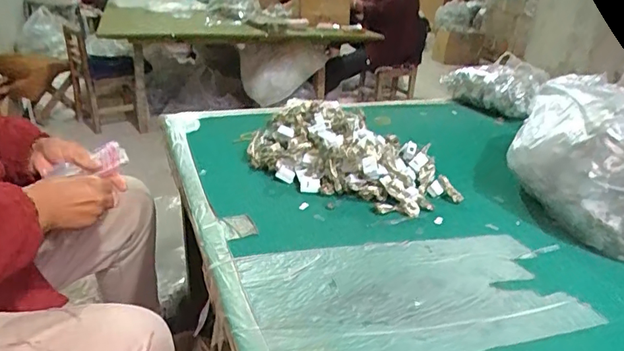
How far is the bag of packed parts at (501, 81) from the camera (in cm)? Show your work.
Endpoints: (445, 74), (526, 117)
Real size ≈ 20.8 cm
Size in the image = √((526 - 445)² + (117 - 74)²) = 92 px
Focal length ≈ 500 px
Distance = focal length · real size / size in the image = 500 · 20.8 / 92 = 113.0 cm
